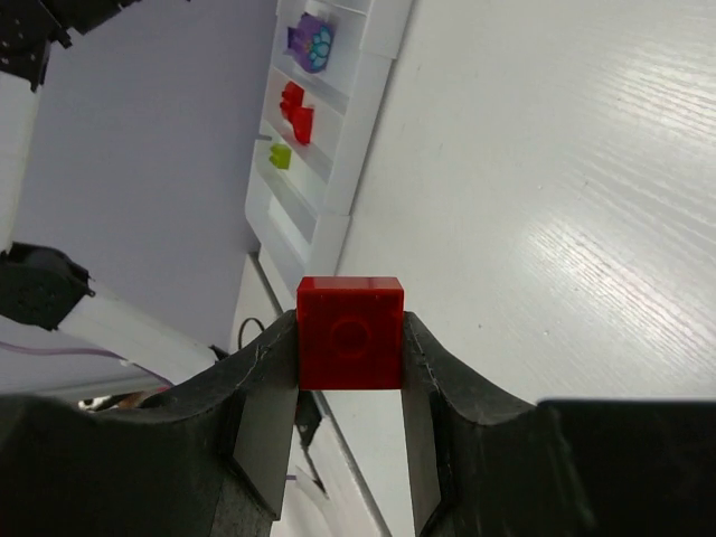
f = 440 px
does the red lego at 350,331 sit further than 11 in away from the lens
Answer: nope
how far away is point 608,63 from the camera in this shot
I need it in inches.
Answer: Close to 10.4 in.
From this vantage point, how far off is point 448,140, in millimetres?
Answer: It's 388 mm away.
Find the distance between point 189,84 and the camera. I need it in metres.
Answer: About 0.654 m from the camera.
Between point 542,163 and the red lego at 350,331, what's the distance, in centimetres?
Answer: Just about 23.7 cm.
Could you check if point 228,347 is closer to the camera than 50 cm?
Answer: nope
